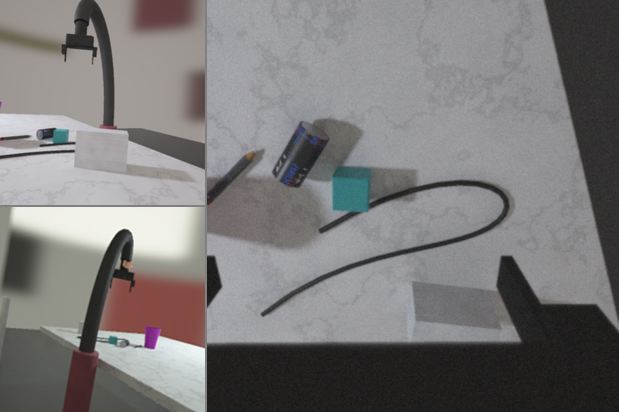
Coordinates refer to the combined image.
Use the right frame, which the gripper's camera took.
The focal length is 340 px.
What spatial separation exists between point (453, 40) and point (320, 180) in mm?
196

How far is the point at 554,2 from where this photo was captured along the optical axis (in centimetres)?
99.9

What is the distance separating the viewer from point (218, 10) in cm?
30.2

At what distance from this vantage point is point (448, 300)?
1.383ft

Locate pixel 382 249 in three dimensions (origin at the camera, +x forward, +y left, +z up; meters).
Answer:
(0.420, 0.038, -0.055)

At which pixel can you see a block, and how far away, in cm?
(351, 188), 34.3 cm

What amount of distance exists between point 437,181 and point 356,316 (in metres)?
0.22

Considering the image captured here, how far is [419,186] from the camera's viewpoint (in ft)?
1.26

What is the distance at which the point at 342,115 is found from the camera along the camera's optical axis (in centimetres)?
34.9

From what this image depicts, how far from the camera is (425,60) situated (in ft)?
1.09

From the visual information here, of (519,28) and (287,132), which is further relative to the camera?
(287,132)

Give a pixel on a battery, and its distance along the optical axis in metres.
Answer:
[300,154], 0.330 metres

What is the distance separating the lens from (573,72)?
1084mm

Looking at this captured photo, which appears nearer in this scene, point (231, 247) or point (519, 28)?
point (519, 28)

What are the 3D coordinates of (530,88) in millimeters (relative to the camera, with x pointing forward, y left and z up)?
(351, -117, 118)

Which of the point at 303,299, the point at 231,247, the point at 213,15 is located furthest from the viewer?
the point at 303,299

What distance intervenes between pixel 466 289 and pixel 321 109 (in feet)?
0.93

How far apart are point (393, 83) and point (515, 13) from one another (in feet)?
0.42

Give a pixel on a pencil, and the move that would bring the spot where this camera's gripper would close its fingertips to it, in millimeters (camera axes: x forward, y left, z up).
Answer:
[229, 178], offset (245, 180, 51)

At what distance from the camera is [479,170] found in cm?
38.4
